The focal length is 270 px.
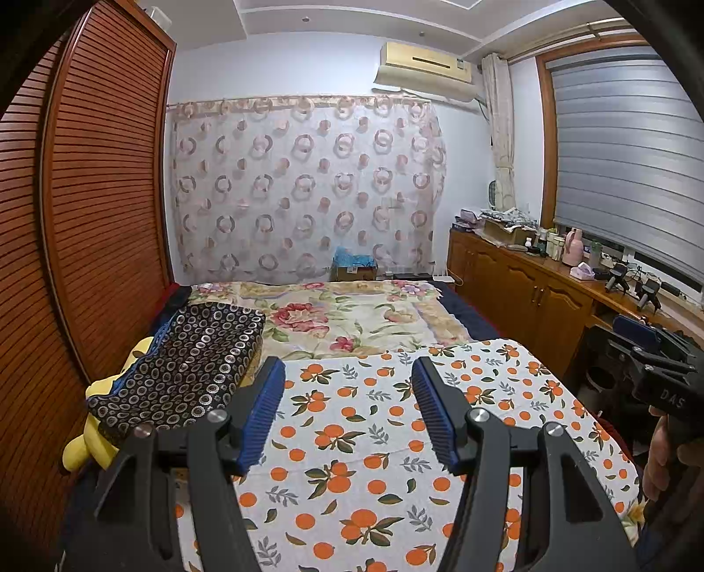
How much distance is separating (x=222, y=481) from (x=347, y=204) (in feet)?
6.979

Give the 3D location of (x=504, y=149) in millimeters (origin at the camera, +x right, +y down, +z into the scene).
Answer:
(1266, -1159, 1715)

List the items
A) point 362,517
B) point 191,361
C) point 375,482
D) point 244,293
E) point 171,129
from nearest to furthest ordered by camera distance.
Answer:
point 362,517 → point 375,482 → point 191,361 → point 244,293 → point 171,129

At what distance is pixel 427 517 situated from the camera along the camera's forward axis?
207mm

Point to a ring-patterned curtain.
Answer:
(304, 189)

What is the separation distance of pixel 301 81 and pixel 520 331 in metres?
2.386

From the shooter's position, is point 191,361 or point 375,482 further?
point 191,361

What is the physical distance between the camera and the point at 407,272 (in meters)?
2.294

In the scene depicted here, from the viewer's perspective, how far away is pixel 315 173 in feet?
6.273

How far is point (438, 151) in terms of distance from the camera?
1.961 meters

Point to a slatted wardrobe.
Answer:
(88, 198)

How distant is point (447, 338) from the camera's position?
1038 mm

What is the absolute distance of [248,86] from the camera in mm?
1534

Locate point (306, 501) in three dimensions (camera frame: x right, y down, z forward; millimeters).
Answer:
(-48, 233, 231)

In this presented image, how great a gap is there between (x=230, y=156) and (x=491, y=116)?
6.986 ft

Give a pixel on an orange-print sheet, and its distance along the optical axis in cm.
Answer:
[374, 418], 35.7 cm

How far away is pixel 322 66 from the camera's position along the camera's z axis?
1.571m

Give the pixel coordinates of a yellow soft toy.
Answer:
(93, 431)

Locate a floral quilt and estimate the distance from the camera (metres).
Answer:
(343, 313), 1.233 metres

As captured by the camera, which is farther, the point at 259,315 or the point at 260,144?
the point at 260,144

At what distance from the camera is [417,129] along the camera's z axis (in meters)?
1.869

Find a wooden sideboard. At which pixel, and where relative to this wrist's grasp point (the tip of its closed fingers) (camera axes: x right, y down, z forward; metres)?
[528,291], offset (1.089, -0.040, 1.251)

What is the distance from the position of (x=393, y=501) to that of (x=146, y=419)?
0.291m
